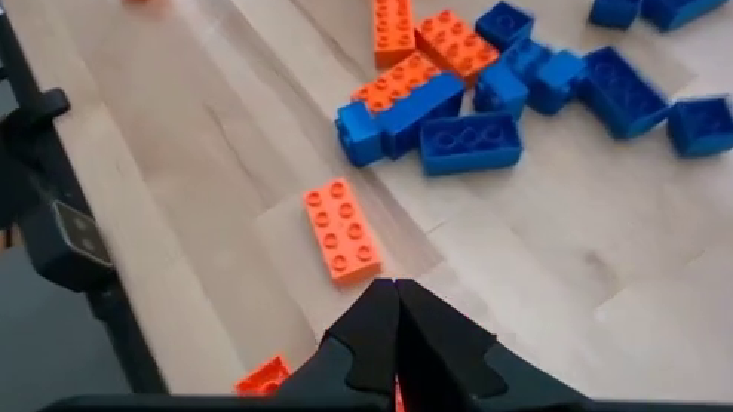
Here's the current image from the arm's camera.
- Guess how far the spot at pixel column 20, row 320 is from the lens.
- 1.179 m
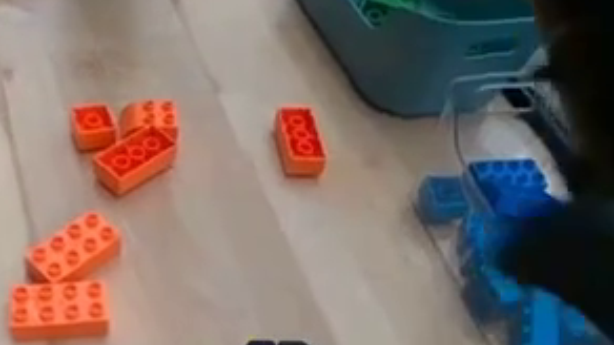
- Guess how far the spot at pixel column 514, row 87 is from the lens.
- 0.712 m
